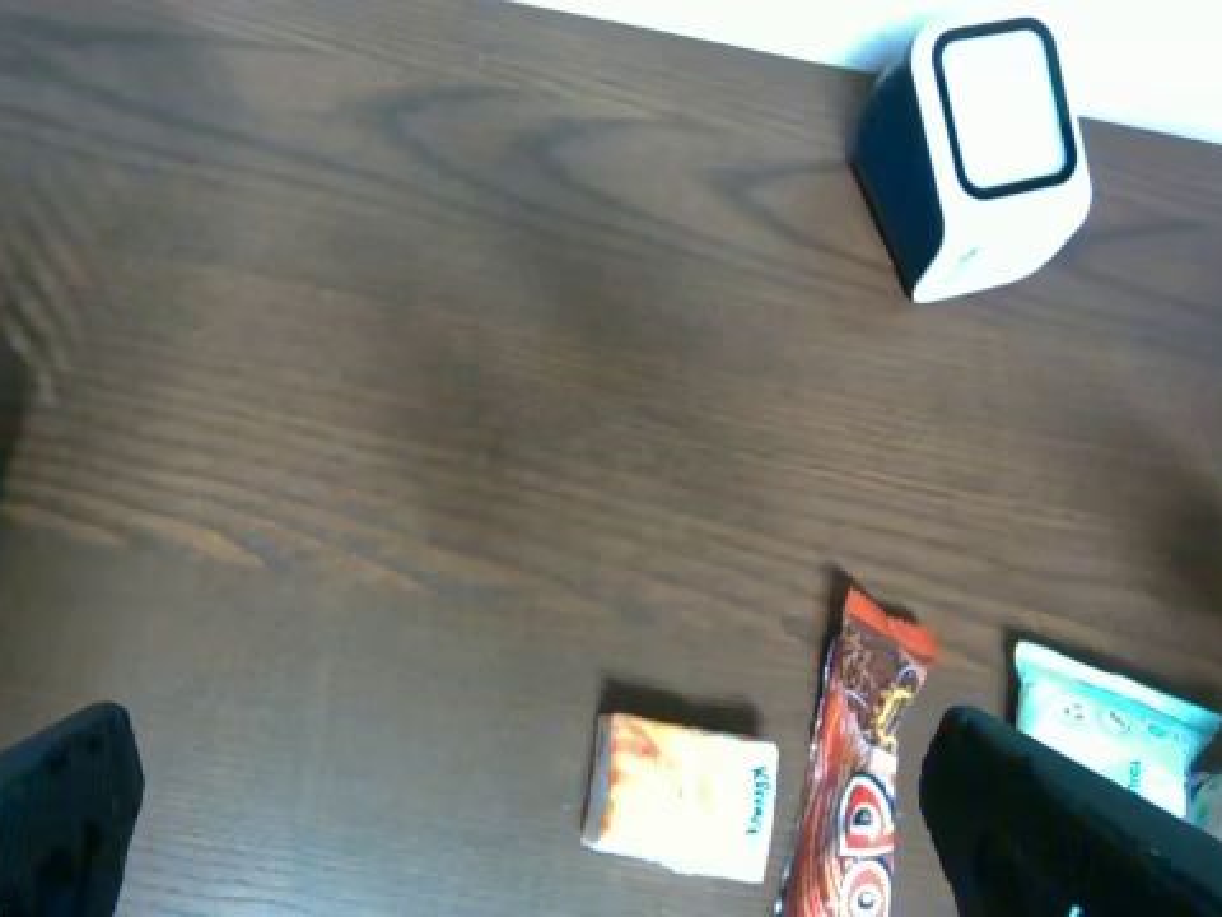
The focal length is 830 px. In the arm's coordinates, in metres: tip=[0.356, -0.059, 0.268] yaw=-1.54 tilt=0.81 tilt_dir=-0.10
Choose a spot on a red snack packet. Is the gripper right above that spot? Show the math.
Red snack packet: at (884, 648)
Going straight down, the gripper lands at: (433, 754)
Error right in the picture ≈ 0.194 m
Error up in the picture ≈ 0.046 m
Picture right, in the arm's axes = (cos(yaw), sin(yaw)) = (cos(-1.54), sin(-1.54)) = (0.031, -1.000)
Picture up, in the arm's axes = (-sin(yaw), cos(yaw)) = (1.000, 0.031)
Move = error right × picture right + error up × picture up = 0.194 × (0.031, -1.000) + 0.046 × (1.000, 0.031) = (0.052, -0.193) m
Target = tip + move = (0.356, -0.059) + (0.052, -0.193) = (0.408, -0.252) m
Distance to move = √(0.052² + (-0.193)²) = 0.200 m
Lined up (within 0.02 m)? 0.200 ≥ 0.02, so no
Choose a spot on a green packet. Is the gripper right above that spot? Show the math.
Green packet: at (1116, 724)
Going straight down, the gripper lands at: (433, 754)
Error right in the picture ≈ 0.297 m
Error up in the picture ≈ 0.015 m
Picture right, in the arm's axes = (cos(yaw), sin(yaw)) = (cos(-1.54), sin(-1.54)) = (0.031, -1.000)
Picture up, in the arm's axes = (-sin(yaw), cos(yaw)) = (1.000, 0.031)
Move = error right × picture right + error up × picture up = 0.297 × (0.031, -1.000) + 0.015 × (1.000, 0.031) = (0.024, -0.297) m
Target = tip + move = (0.356, -0.059) + (0.024, -0.297) = (0.380, -0.356) m
Distance to move = √(0.024² + (-0.297)²) = 0.298 m
Lined up (within 0.02 m)? 0.298 ≥ 0.02, so no
